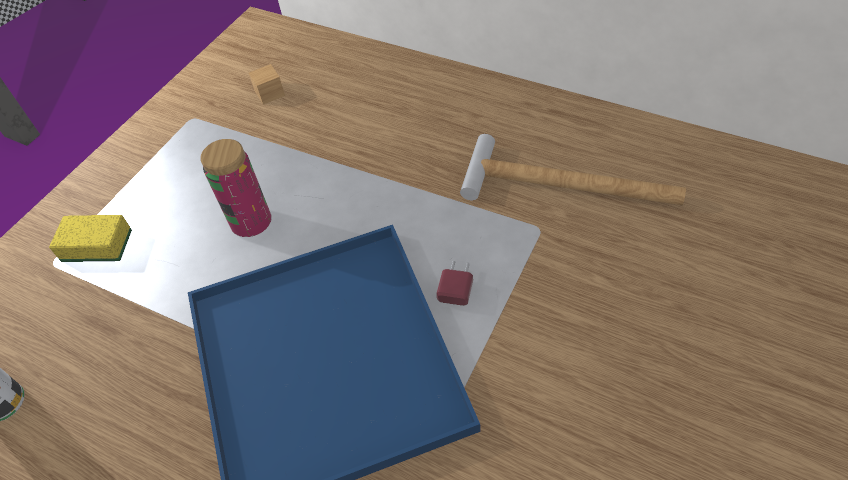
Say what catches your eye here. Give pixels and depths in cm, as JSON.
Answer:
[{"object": "sponge", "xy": [91, 238], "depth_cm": 98.1}, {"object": "cube", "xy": [267, 84], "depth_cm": 115.7}]

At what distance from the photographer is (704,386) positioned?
2.658ft

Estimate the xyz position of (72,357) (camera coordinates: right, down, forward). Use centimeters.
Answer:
(-45.0, 15.0, 90.6)

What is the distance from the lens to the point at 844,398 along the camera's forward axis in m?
0.79

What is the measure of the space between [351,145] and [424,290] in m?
0.30

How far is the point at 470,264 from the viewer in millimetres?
943

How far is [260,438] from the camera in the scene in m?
0.81

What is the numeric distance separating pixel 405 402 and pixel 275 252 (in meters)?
0.30

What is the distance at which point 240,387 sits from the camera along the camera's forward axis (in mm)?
856

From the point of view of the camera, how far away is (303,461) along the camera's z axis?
2.598 ft

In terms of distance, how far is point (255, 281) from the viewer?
951 mm

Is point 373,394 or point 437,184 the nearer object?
point 373,394

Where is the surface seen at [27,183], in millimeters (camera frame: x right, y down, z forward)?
(-1342, -191, 2395)

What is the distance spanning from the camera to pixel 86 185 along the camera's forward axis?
43.22 inches

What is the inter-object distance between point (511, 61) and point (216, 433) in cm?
81.5

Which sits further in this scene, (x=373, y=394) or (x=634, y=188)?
(x=634, y=188)

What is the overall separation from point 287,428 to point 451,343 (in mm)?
219
